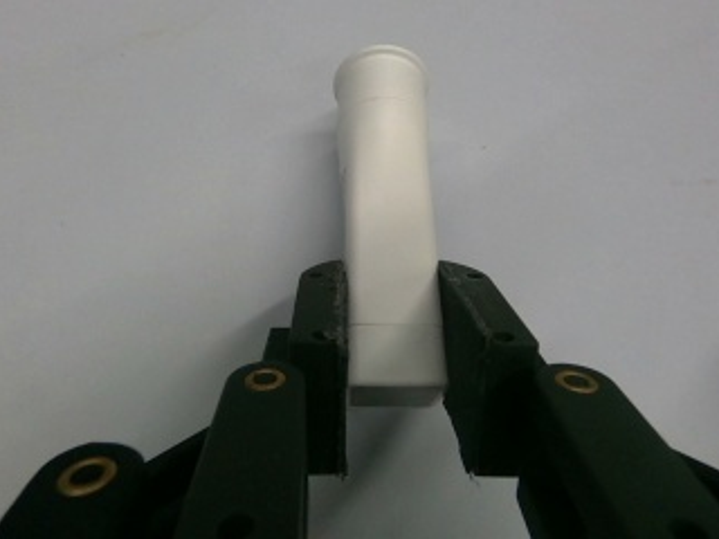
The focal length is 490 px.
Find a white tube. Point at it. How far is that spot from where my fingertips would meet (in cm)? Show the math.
Where the fingertips would meet: pixel (389, 302), depth ~ 11.4 cm
White tube: pixel (396, 342), depth ~ 9.0 cm
Forward = object depth - fingertip depth = 9.0 - 11.4 = -2.4 cm
Right of the fingertips ~ -0.1 cm
Down from the fingertips ~ 0.6 cm
Straight-line distance = sqrt(forward**2 + right**2 + down**2) = sqrt((-2.4)**2 + (-0.1)**2 + 0.6**2) = 2.5 cm
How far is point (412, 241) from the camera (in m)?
0.10
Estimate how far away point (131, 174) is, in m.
0.14
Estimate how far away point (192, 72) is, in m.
0.16
